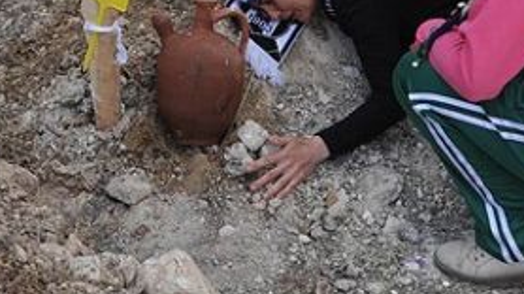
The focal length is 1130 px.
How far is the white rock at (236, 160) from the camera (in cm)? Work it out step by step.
Opposite edges: (237, 142), (237, 175)
Actual size ≈ 10.3 cm
Size in the image = 175 - 142 = 33 px
Distance = focal length × actual size / size in the image = 1130 × 10.3 / 33 = 352.7 cm
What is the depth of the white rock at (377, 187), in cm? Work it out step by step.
Opposite edges: (374, 166), (374, 213)
Actual size ≈ 14.0 cm
Size in the image = 213 - 166 = 47 px
Distance = focal length × actual size / size in the image = 1130 × 14.0 / 47 = 336.6 cm
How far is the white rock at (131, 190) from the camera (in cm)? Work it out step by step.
Opposite edges: (103, 188), (153, 188)
Actual size ≈ 15.0 cm
Size in the image = 153 - 103 = 50 px
Distance = focal length × actual size / size in the image = 1130 × 15.0 / 50 = 339.0 cm
